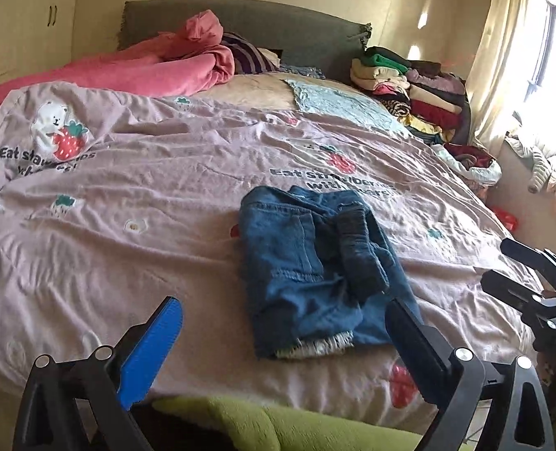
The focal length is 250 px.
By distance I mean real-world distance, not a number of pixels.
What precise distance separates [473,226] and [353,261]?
0.41 meters

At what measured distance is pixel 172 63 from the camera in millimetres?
737

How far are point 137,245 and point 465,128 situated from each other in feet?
7.18

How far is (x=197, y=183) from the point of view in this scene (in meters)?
0.36

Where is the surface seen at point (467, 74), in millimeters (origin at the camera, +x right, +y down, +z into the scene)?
(1632, -1327, 1424)

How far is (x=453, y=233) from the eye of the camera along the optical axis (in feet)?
1.26

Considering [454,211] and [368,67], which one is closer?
[454,211]

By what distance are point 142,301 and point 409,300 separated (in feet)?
0.93

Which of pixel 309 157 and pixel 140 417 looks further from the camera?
pixel 309 157

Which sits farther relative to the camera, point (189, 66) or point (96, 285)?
point (189, 66)

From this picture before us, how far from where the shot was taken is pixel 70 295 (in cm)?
18.5

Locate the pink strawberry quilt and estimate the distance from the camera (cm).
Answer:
(142, 206), 30.8 cm

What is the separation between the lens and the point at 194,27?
0.86 meters

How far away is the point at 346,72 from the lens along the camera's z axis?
6.057 feet

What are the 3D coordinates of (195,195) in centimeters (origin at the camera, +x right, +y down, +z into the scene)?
(-11.7, -4.3, 34.3)

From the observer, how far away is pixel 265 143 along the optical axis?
499 mm

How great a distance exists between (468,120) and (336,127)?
159.9 cm

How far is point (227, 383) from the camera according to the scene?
7.23 inches
